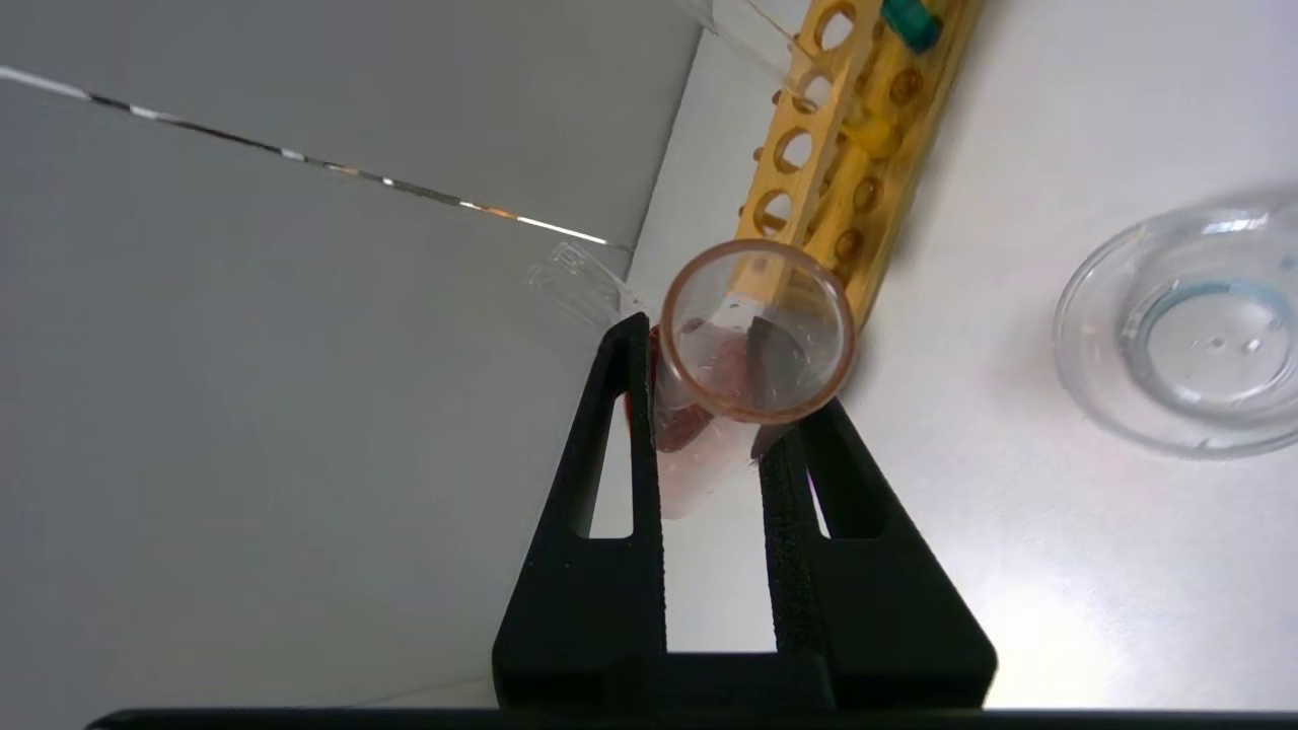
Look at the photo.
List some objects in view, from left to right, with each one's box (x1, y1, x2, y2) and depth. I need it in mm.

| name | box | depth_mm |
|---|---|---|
| clear test tube | [678, 0, 900, 158] | 453 |
| yellow test tube rack | [735, 0, 983, 326] | 378 |
| clear glass bowl | [1054, 198, 1298, 459] | 265 |

